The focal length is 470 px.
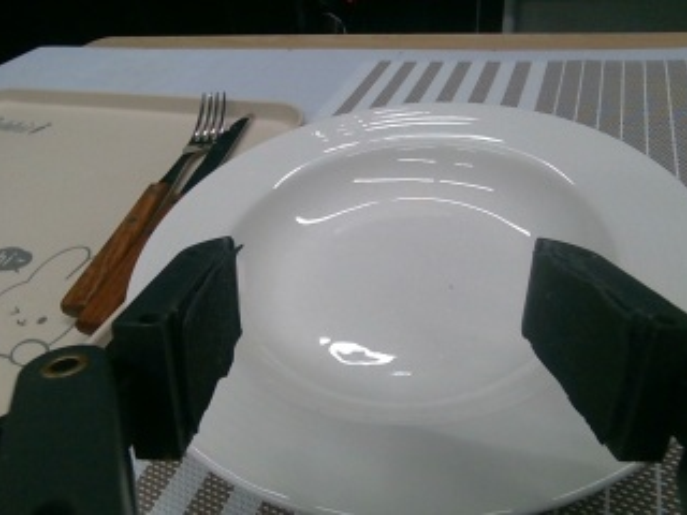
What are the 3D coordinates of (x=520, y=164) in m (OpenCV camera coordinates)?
(0.082, -0.043, 0.214)

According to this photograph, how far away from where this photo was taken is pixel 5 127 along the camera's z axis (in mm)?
413

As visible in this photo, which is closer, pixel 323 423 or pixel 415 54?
pixel 323 423

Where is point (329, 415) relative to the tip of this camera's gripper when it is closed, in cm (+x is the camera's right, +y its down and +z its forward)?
(-1.3, 4.0, 2.6)

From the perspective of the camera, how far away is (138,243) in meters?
0.24

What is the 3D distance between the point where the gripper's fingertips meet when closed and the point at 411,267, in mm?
94

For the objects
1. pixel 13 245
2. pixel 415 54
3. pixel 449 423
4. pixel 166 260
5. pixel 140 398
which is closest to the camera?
pixel 140 398

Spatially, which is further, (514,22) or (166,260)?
(514,22)

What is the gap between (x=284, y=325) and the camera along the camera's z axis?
189 millimetres

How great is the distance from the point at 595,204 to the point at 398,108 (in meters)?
0.11

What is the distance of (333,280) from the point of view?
20.5 cm

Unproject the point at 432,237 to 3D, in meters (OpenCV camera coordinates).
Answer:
(0.041, -0.009, 0.215)

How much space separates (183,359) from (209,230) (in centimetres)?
14.1

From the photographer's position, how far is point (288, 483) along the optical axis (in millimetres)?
115

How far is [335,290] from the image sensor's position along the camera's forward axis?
201 millimetres

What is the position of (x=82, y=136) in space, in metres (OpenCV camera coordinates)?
(-0.209, -0.097, 0.373)

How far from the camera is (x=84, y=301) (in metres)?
0.21

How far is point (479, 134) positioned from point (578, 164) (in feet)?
0.16

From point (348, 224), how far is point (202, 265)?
0.484 ft

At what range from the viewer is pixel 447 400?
6.08 inches

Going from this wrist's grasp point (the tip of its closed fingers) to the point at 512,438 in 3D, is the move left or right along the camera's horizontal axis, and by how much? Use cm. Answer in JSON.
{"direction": "right", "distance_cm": 3.4}

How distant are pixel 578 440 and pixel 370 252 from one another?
0.12 m

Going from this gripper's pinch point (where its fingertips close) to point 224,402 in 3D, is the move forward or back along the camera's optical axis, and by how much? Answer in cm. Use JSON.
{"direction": "forward", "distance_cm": 2.7}

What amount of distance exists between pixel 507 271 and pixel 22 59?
0.68m

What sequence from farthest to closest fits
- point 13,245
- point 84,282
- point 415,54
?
point 415,54
point 13,245
point 84,282

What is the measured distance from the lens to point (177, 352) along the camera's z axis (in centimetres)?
7.2

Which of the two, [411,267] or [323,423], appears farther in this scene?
[411,267]
